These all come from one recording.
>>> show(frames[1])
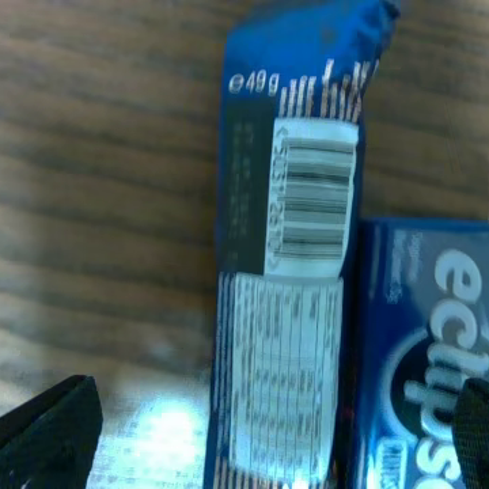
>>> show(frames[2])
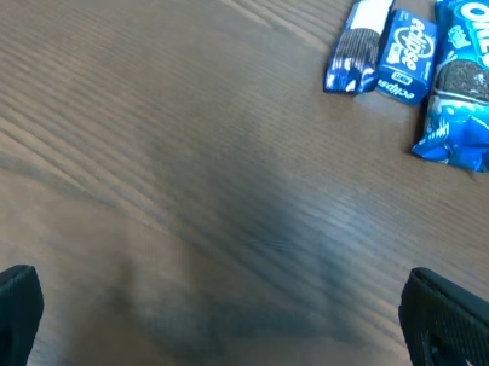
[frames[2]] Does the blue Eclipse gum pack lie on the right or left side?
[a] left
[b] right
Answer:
b
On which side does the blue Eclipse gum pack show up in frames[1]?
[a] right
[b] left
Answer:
a
